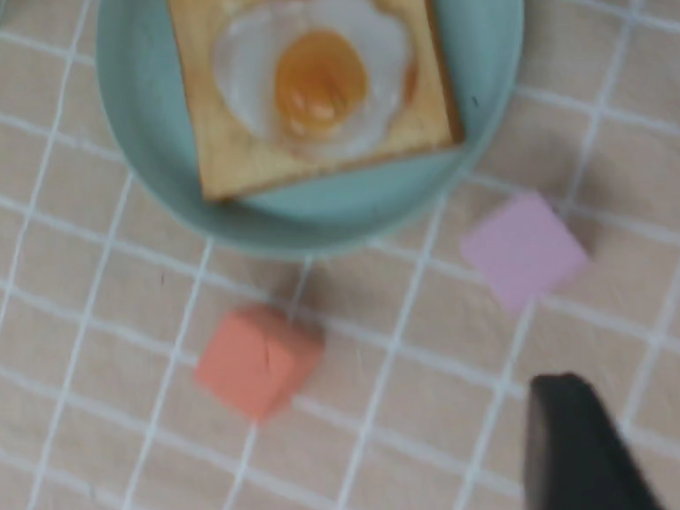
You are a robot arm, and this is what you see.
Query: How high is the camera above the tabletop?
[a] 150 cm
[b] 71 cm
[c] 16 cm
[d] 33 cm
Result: d
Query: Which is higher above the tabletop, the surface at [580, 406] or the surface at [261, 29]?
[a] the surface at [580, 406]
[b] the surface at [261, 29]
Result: a
